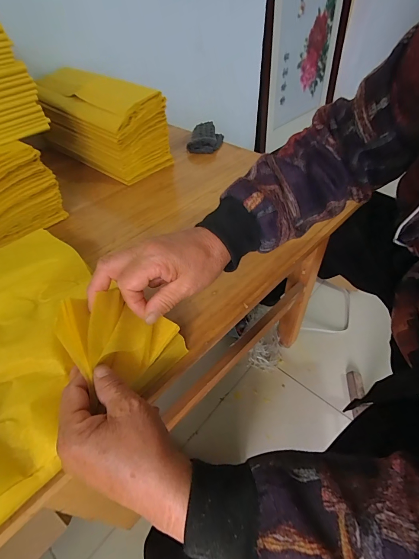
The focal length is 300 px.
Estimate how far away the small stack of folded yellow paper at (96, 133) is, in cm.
61.8
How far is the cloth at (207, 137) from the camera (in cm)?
68.7
